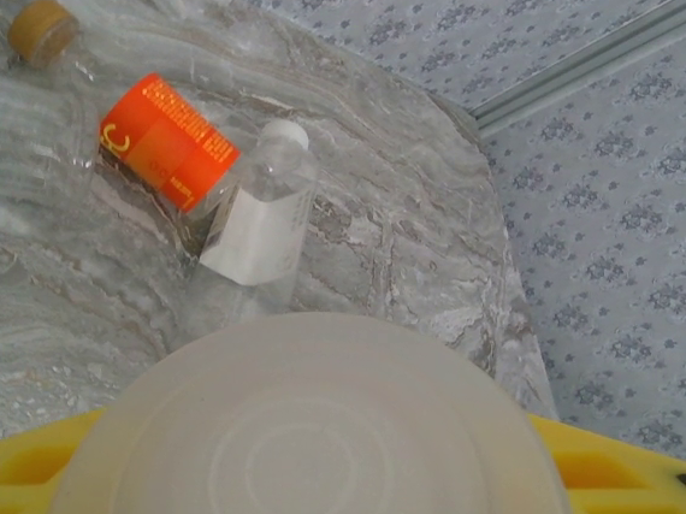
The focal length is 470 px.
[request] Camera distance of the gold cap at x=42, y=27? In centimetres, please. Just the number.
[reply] 27.4
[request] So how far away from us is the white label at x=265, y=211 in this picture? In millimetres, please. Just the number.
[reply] 338
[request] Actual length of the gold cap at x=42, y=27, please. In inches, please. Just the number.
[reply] 1.6
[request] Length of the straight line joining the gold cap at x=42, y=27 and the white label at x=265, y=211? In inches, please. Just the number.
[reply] 6.9
